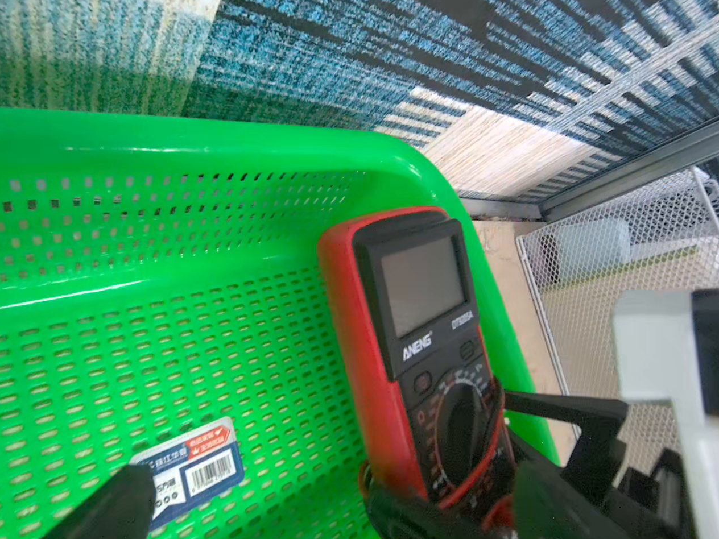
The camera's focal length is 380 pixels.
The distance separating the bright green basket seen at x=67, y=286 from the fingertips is seventeen centimetres.
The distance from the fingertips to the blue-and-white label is fourteen centimetres.
